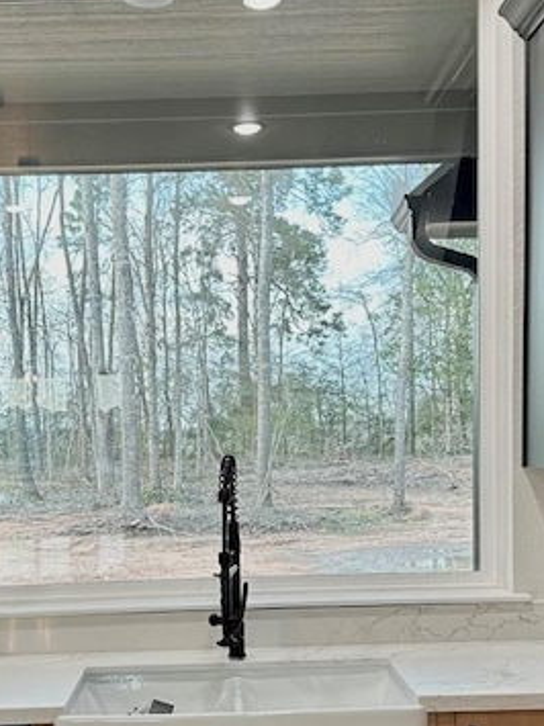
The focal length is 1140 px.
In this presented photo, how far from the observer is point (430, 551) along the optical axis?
3.02 meters

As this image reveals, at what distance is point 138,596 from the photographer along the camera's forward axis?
2941 millimetres

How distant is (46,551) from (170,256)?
843mm

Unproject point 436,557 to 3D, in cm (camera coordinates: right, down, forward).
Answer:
(44, 52, 302)

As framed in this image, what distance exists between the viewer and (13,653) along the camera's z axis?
9.27 feet

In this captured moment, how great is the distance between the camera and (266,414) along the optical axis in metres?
3.05

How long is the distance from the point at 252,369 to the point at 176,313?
0.25 meters

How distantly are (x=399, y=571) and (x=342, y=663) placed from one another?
394 mm

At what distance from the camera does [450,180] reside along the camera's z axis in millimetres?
3098

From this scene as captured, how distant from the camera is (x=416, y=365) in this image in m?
3.07

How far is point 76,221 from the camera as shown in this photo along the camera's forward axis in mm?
3055

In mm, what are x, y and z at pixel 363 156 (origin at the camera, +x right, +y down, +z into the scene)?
(232, -522, 3107)

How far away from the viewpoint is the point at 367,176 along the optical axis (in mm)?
3102

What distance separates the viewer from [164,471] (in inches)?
119

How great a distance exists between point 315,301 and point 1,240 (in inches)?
33.0

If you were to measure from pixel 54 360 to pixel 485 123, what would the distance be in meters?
1.26

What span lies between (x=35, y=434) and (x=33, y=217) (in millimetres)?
562

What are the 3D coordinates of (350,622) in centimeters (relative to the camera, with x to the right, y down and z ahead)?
(20, 67, 288)
